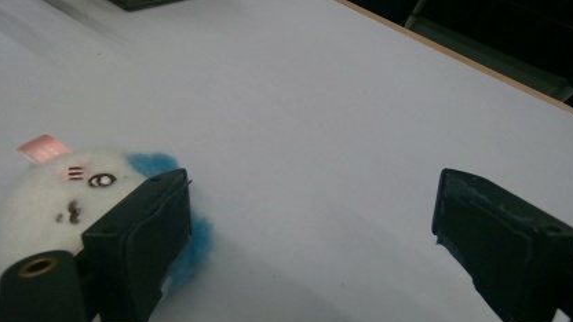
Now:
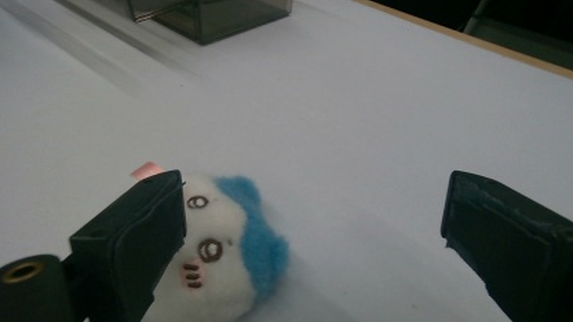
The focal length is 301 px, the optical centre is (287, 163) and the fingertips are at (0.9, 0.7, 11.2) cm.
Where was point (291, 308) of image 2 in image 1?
[213, 295]
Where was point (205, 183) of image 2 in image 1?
[115, 159]
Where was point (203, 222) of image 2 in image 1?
[107, 201]
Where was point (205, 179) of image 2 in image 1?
[115, 155]
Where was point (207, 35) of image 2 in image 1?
[134, 0]
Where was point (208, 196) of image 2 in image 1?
[116, 173]
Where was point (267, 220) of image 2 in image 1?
[190, 201]
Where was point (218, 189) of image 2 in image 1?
[130, 166]
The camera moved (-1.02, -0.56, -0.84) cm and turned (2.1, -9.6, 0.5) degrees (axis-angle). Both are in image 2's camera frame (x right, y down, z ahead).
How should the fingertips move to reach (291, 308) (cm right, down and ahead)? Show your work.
Same point in image 1: (213, 295)
Lens distortion: small
Without the rotation = (213, 295) rotated by (-2.1, 9.6, -0.5) degrees = (265, 305)
Disparity in x = 265 - 291 = -26 px
Pixels from centre = 265 - 287 = -22 px
Depth = (focal length × move right - pixels from centre × move ahead) / disparity = (301 × (-1.02) - (-22) × (-0.84)) / (-26) = (-307.02 - 18.48) / (-26) = -325.5 / (-26) = 12.5 cm
Right of the camera = (x - centre x) × depth / focal length = (291 - 287) × 12.5 / 301 = 0.2 cm
Down from the camera = (y - centre y) × depth / focal length = (308 - 163) × 12.5 / 301 = 6.0 cm
Offset = (right, down, depth) - fingertips = (0.2, 6.0, 12.5) - (0.9, 0.7, 11.2) = (-0.7, 5.3, 1.3) cm
Between the fingers? no
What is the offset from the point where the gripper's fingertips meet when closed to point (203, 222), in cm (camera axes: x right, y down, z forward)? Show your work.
Same point in image 1: (107, 201)
Lens distortion: small
Without the rotation = (107, 201) rotated by (-2.1, 9.6, -0.5) degrees = (169, 210)
Disparity in x = 169 - 203 = -34 px
Pixels from centre = 169 - 287 = -118 px
Depth = (focal length × move right - pixels from centre × move ahead) / disparity = (301 × (-1.02) - (-118) × (-0.84)) / (-34) = (-307.02 - 99.12) / (-34) = -406.14 / (-34) = 11.9 cm
Right of the camera = (x - centre x) × depth / focal length = (203 - 287) × 11.9 / 301 = -3.3 cm
Down from the camera = (y - centre y) × depth / focal length = (222 - 163) × 11.9 / 301 = 2.3 cm
Offset = (right, down, depth) - fingertips = (-3.3, 2.3, 11.9) - (0.9, 0.7, 11.2) = (-4.2, 1.6, 0.7) cm
Between the fingers? no
